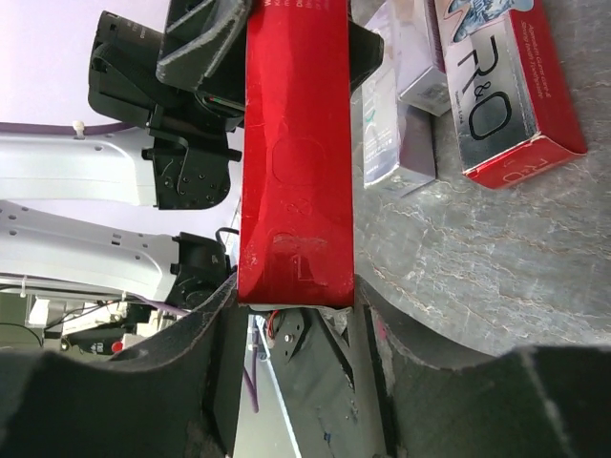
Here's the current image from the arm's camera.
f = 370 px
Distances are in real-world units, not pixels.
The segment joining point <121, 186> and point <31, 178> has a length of 0.069 m.
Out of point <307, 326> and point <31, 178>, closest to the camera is point <31, 178>.
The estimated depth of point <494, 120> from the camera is 0.202 m.
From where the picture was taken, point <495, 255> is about 0.230 m away.
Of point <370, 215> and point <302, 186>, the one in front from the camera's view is point <302, 186>.
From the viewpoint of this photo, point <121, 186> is 0.318 m away.
